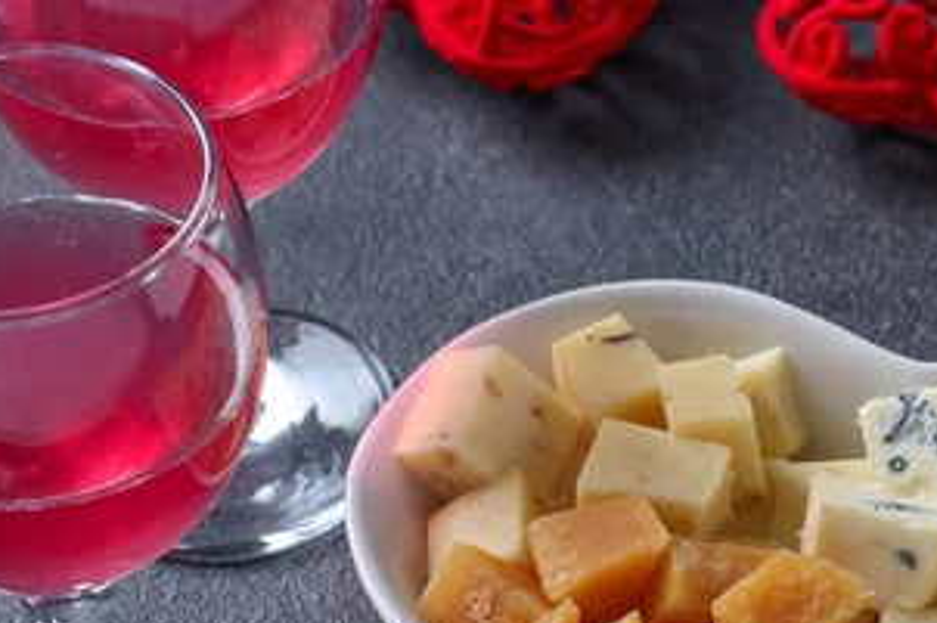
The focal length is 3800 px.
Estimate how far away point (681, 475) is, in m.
0.74
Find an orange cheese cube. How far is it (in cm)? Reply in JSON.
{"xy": [600, 556], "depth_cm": 71.9}
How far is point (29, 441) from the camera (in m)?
0.65
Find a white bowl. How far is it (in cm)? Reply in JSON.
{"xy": [833, 432], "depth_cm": 78.4}
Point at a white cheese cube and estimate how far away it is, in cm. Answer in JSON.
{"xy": [488, 426], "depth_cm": 74.0}
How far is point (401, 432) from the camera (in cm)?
74.3
